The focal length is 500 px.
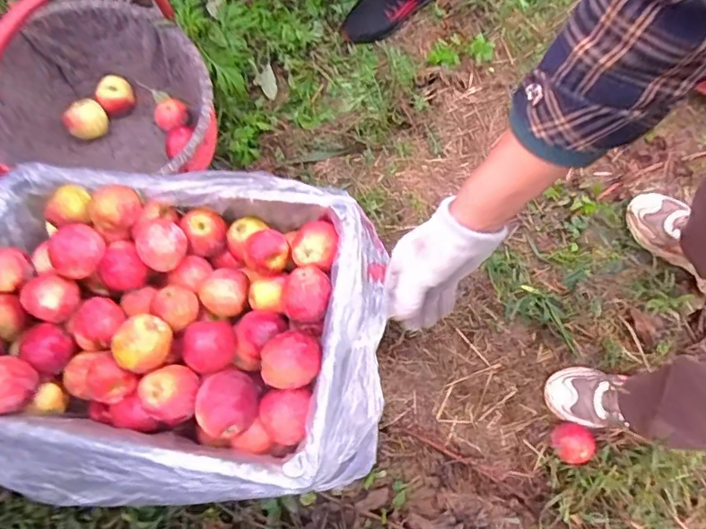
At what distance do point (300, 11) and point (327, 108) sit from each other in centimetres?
22.5

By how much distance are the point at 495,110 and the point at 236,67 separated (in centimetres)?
51.3

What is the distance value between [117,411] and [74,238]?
8.95 inches

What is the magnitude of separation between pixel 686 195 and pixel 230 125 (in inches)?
34.36

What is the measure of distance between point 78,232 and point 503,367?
0.69 meters

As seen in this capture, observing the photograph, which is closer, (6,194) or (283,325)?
(283,325)

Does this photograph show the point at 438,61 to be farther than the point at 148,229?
Yes

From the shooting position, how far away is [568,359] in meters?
0.86

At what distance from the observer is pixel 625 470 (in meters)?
0.78

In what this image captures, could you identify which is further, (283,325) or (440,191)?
(440,191)

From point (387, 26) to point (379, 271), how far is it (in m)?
0.67

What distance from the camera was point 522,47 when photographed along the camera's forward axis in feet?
3.41

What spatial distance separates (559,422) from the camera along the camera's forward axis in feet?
2.70

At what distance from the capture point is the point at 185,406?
0.59 meters

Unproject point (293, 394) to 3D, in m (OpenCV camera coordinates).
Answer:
(-0.068, 0.151, 0.579)

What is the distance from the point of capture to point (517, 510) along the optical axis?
0.78 meters

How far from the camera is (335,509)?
0.78 m

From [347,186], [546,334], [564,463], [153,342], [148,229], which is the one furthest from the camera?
[347,186]

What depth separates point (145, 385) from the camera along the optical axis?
57.7 centimetres

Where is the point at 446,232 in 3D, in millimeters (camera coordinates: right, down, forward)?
(78, -27, 417)

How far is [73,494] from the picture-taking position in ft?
1.82

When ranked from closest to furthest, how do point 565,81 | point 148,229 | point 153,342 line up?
point 565,81, point 153,342, point 148,229

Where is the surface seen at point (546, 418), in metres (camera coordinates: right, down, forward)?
(0.322, 0.256, 0.829)
